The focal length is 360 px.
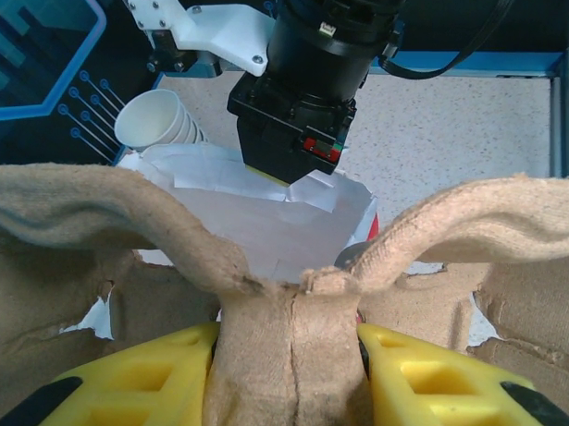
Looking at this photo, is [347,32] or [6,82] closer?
[347,32]

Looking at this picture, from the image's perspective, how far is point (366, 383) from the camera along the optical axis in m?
0.071

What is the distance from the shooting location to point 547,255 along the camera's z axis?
87 mm

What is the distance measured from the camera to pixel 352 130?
582 millimetres

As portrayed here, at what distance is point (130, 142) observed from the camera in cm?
42.3

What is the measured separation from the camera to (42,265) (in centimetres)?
10.3

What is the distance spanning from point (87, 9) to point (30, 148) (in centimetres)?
25.6

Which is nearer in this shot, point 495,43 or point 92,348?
point 92,348

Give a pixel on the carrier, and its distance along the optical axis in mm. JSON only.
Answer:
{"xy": [293, 298], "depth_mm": 69}

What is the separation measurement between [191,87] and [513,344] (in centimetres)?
72.0

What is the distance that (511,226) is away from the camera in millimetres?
79

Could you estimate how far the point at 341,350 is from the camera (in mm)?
70

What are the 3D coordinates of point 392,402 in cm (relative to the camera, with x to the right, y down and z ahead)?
(1.8, 3.1, 5.8)

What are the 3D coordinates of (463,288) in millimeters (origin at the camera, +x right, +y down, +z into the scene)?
(58, 25, 117)

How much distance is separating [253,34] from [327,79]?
55 millimetres

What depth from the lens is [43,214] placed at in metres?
0.076

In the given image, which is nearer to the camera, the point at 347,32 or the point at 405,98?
the point at 347,32

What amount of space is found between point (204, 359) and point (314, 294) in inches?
1.02
